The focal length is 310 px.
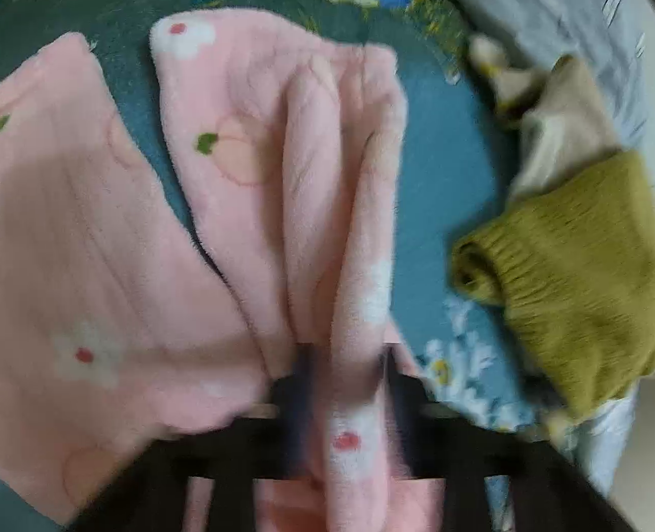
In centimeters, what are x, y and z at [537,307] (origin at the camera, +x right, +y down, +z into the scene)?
(16.7, 3.3, 20.8)

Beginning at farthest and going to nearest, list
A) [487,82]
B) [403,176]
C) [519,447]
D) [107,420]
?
1. [487,82]
2. [403,176]
3. [107,420]
4. [519,447]

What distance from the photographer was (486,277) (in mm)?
211

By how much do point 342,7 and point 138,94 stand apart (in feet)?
0.578

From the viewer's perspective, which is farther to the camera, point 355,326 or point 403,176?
point 403,176

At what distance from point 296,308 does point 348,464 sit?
0.074m

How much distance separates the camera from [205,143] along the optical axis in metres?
0.129

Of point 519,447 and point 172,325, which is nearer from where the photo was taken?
point 519,447

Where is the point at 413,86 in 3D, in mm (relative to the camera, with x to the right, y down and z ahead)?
(68, -147, 218)

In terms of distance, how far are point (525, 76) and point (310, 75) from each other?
258 mm

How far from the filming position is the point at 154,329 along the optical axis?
11.9 cm

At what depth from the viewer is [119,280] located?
0.112m

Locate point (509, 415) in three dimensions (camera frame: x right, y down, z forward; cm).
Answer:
(19.6, 16.3, 27.1)

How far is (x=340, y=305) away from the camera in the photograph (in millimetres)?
121

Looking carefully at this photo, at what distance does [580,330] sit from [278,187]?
26.8 cm

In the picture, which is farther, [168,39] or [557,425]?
[557,425]

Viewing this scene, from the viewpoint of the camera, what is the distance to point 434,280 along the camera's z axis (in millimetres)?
214

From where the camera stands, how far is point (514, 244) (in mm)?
210

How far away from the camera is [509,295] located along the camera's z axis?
208 mm

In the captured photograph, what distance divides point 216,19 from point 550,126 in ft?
0.908

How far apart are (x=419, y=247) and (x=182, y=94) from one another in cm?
17.3

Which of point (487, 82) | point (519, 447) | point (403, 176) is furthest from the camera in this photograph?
point (487, 82)

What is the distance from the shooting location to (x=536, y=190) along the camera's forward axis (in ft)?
0.781
